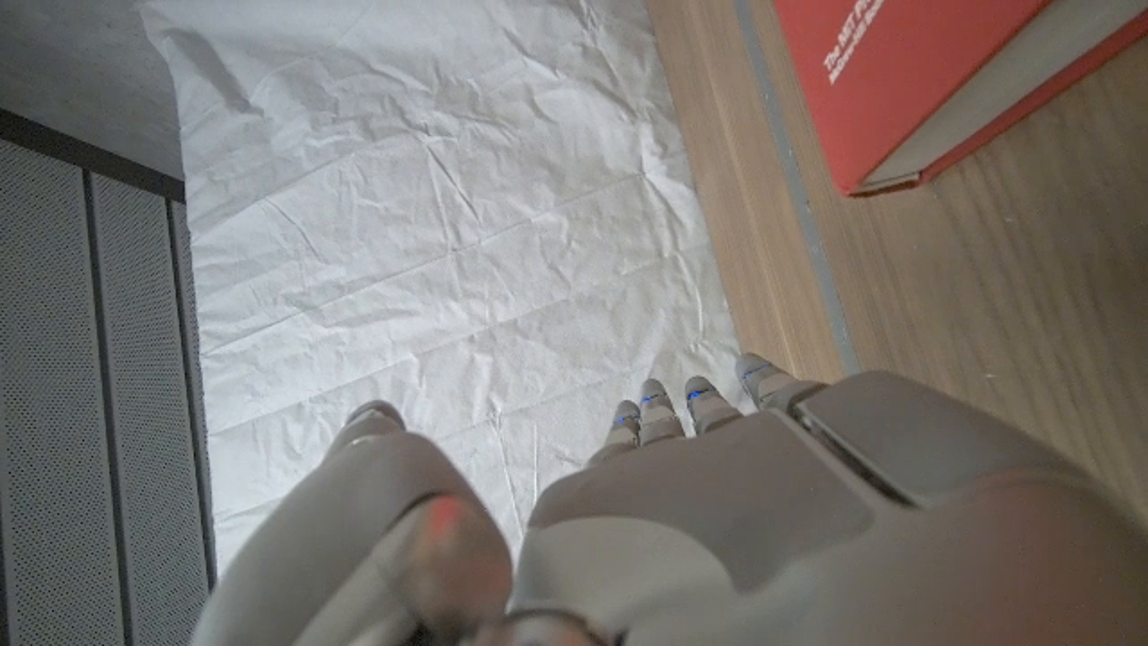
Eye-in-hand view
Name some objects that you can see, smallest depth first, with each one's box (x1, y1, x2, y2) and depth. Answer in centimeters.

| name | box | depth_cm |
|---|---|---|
| red book | [775, 0, 1148, 196] | 10.5 |
| white crumpled sheet | [142, 0, 735, 569] | 58.4 |

